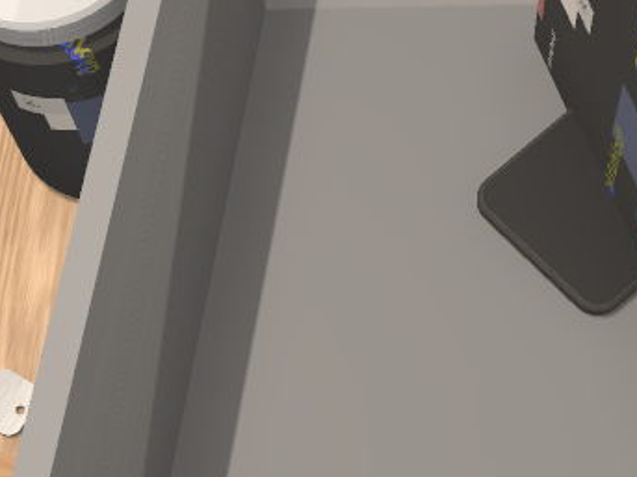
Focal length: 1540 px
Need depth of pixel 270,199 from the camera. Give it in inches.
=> 25.9
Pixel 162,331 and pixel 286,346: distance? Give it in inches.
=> 3.1
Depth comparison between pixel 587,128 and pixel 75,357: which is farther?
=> pixel 587,128
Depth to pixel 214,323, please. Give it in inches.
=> 25.0
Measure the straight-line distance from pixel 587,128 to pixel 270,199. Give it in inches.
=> 5.3
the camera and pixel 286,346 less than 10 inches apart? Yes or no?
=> No
